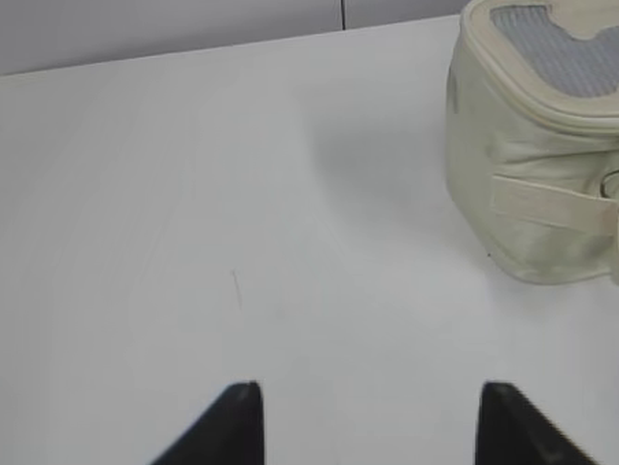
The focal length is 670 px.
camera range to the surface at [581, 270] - 44.6 cm
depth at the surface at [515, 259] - 45.6 cm
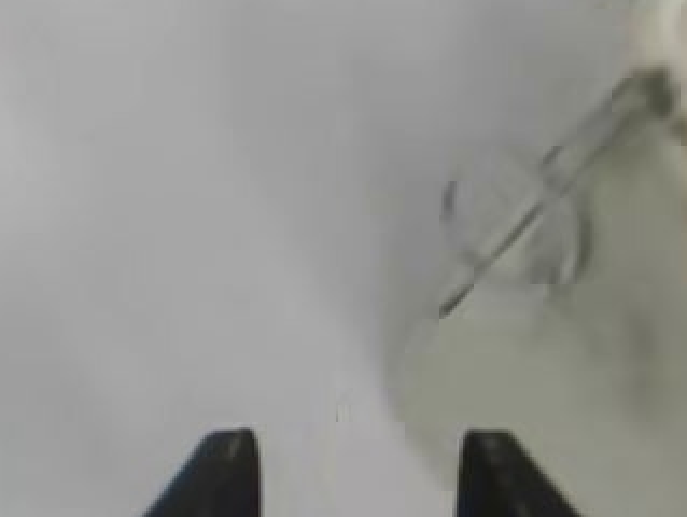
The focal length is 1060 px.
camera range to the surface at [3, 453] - 27.6 cm
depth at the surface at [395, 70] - 40.7 cm
